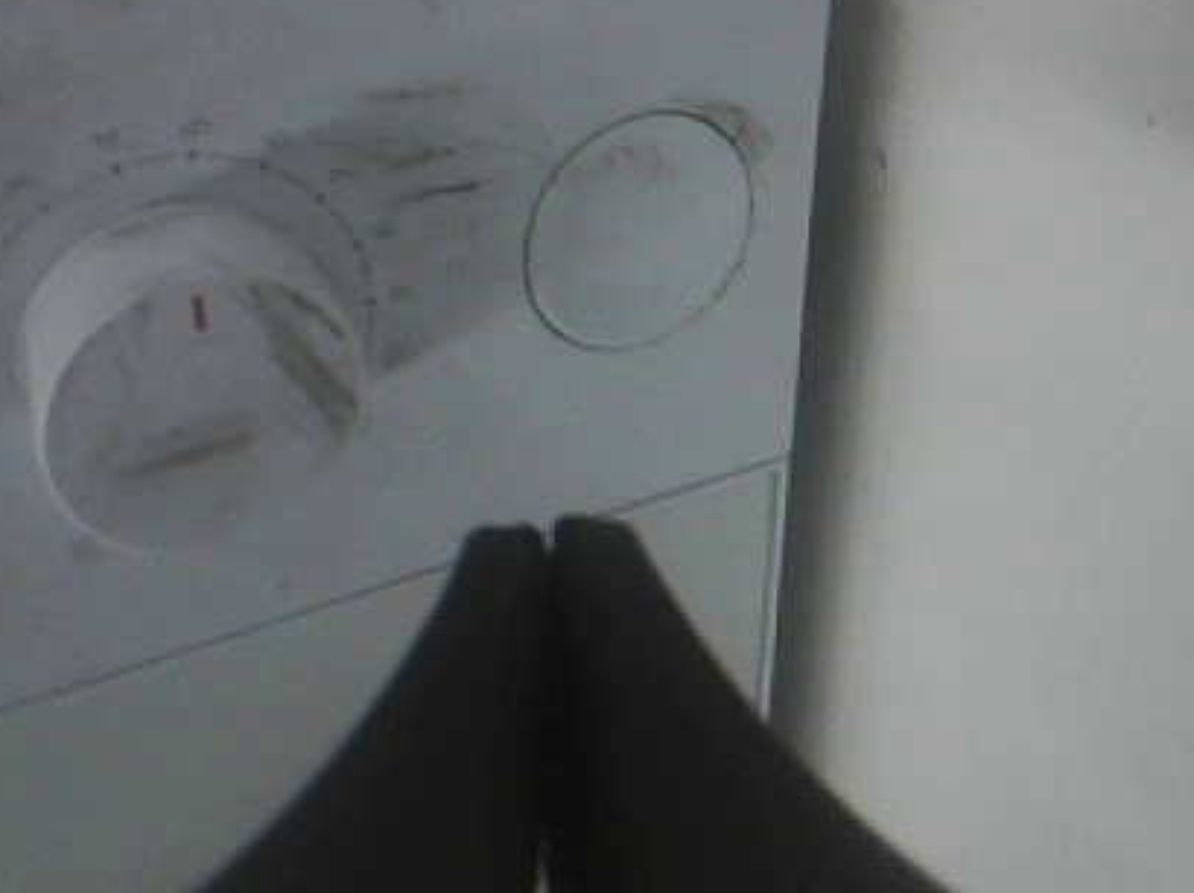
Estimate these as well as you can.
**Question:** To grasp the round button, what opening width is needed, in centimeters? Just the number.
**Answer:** 3.5

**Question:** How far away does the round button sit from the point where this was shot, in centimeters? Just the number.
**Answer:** 19.8

